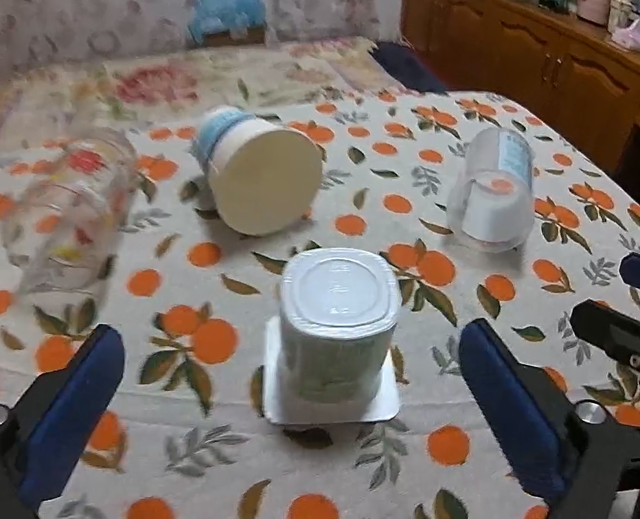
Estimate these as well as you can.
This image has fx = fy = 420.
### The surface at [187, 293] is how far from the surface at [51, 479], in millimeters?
168 millimeters.

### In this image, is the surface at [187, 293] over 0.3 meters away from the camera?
No.

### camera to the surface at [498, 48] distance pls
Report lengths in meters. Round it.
1.46 meters.

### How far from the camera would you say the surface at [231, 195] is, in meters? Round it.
0.24 meters.

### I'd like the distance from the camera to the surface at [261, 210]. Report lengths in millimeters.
253 millimeters.

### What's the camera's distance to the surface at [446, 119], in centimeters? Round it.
40 centimeters.

